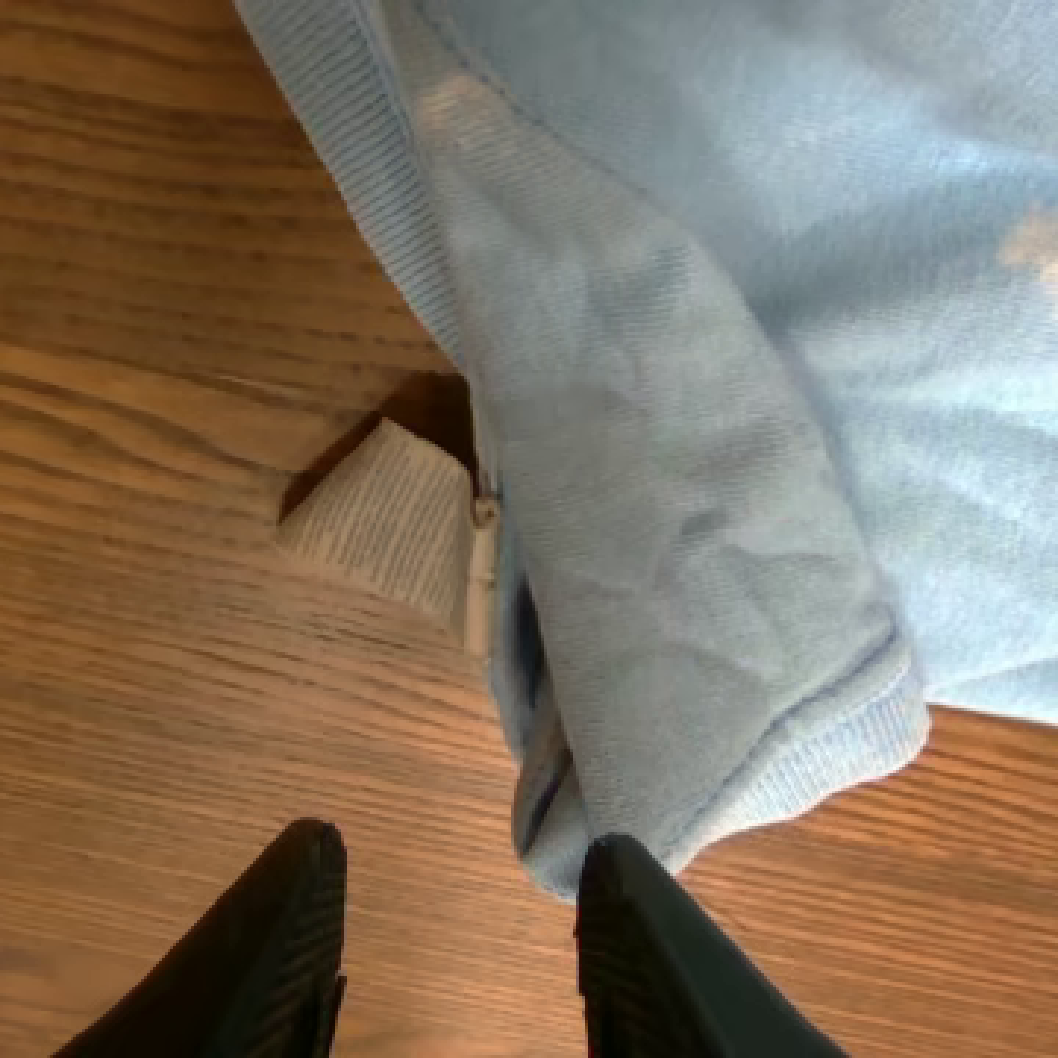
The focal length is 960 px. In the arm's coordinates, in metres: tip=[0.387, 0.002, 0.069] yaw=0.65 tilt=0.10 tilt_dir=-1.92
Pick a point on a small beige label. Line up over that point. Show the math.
Small beige label: at (383, 524)
Spot straight below the gripper: (496, 538)
Gap right in the picture: about -0.019 m
Gap up in the picture: about 0.000 m
Picture right, in the arm's axes = (cos(yaw), sin(yaw)) = (cos(0.65), sin(0.65)) = (0.796, 0.605)
Picture up, in the arm's axes = (-sin(yaw), cos(yaw)) = (-0.605, 0.796)
Move = gap right * picture right + gap up * picture up = -0.019 * (0.796, 0.605) + 0.000 * (-0.605, 0.796) = (-0.015, -0.011) m
Goal = tip + move = (0.387, 0.002) + (-0.015, -0.011) = (0.372, -0.009) m
Distance to move = sqrt((-0.015)^2 + (-0.011)^2) = 0.019 m
Already lined up (within 0.02 m)? 0.019 < 0.02, so yes
